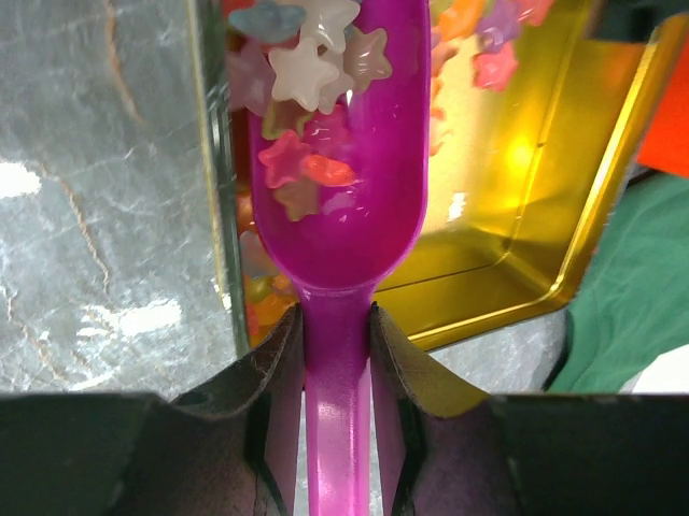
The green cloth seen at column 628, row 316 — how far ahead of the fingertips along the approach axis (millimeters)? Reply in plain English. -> Depth-wise, along the approach, the green cloth seen at column 628, row 316 lies in front of the fingers by 115 mm.
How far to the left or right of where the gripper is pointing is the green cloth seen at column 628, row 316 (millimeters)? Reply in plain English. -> The arm's lateral step to align the jaws with the green cloth seen at column 628, row 316 is 251 mm right.
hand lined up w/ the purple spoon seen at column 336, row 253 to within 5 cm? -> Yes.
